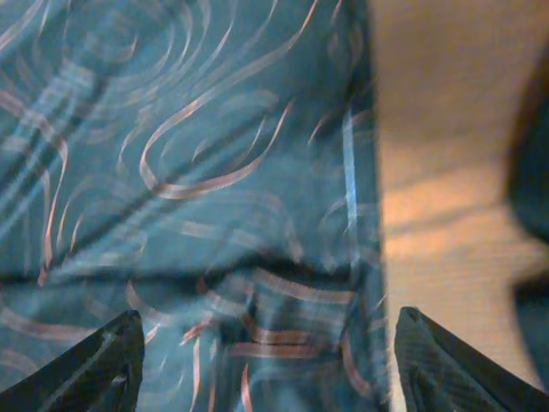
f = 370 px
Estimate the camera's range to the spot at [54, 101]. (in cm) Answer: 23.0 centimetres
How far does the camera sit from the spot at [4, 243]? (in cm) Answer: 24.1 centimetres
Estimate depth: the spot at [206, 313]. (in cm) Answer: 22.2 centimetres
